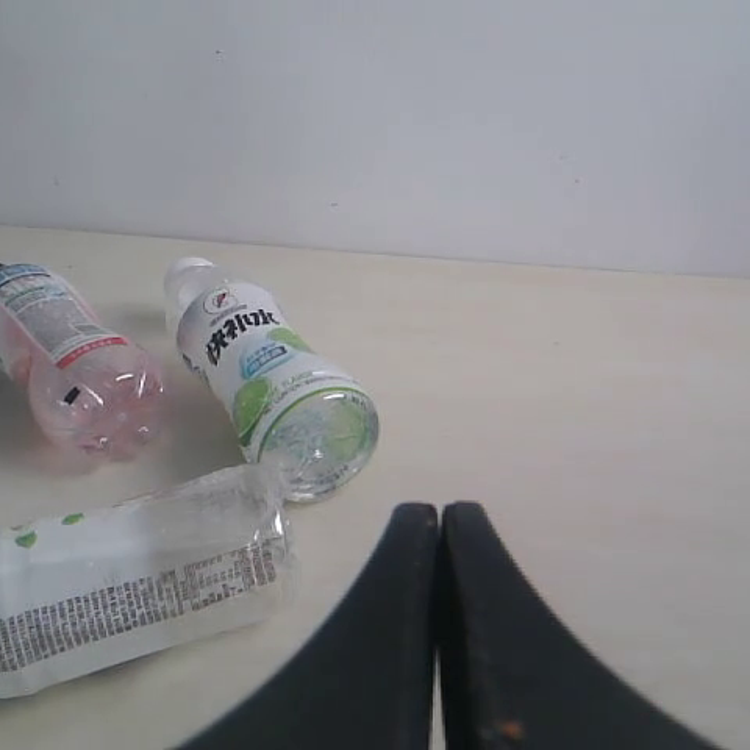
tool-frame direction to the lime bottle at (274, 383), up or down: Down
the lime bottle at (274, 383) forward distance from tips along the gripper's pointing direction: 25.5 cm
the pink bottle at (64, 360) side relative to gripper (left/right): Left
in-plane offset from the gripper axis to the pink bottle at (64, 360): Left: 18.1 cm; down: 7.1 cm
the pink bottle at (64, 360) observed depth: 38.7 cm
